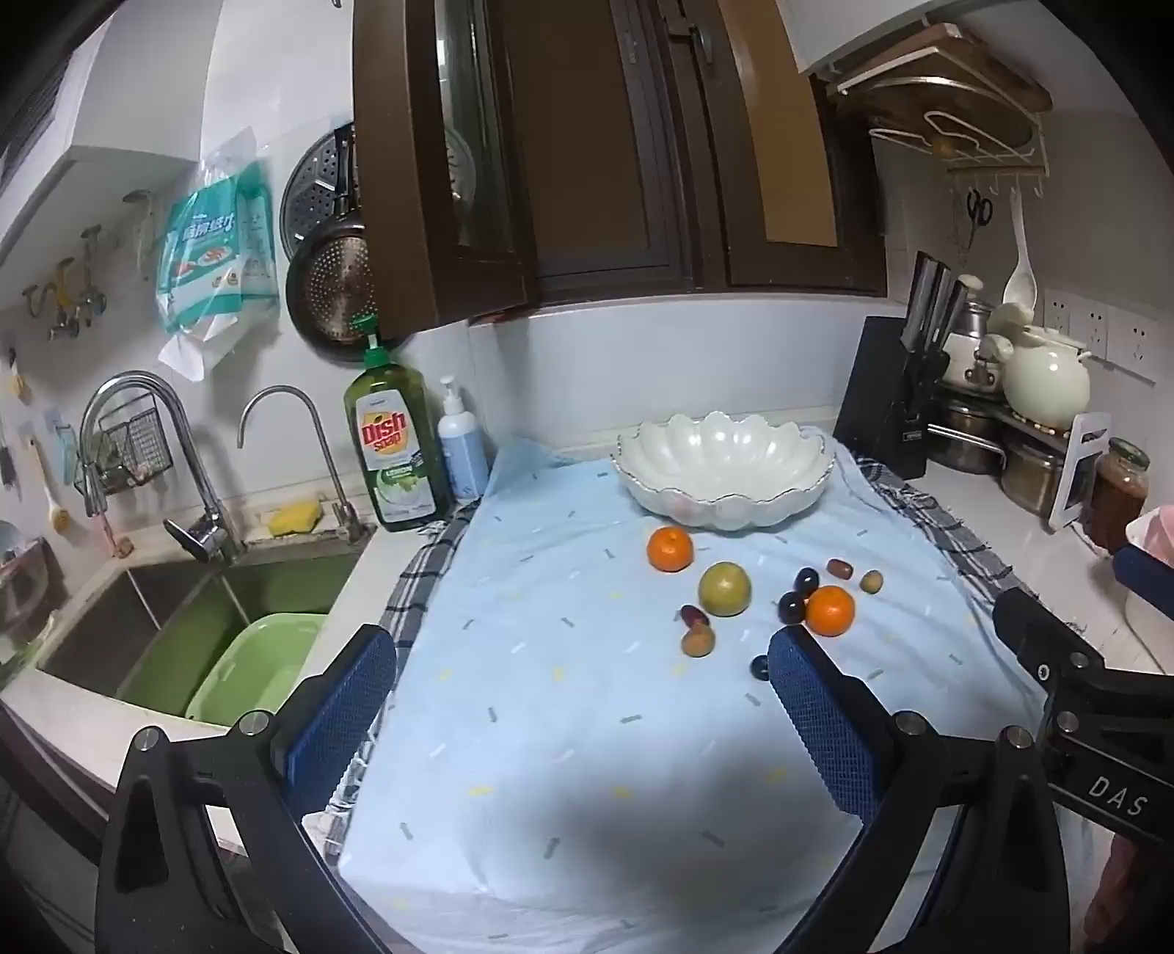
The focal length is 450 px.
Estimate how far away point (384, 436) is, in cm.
53.8
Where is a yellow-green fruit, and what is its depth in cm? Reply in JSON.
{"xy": [723, 591], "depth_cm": 36.6}
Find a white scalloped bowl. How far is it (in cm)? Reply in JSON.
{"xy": [715, 472], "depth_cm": 62.4}
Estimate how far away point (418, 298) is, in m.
0.33
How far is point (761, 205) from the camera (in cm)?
59.6
